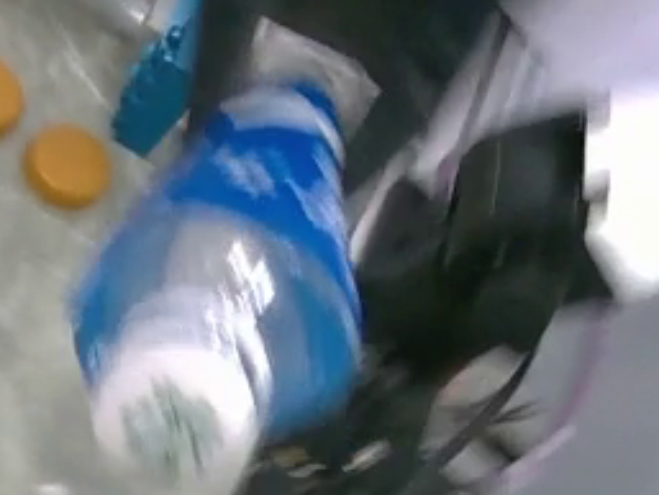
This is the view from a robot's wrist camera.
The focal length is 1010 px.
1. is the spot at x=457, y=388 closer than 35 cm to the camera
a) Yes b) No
b
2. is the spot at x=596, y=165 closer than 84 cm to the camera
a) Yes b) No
a
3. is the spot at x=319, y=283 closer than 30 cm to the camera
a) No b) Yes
b
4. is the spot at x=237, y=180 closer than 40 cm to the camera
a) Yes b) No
a
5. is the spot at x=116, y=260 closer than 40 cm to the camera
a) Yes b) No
a
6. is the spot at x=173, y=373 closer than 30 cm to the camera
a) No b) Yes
b
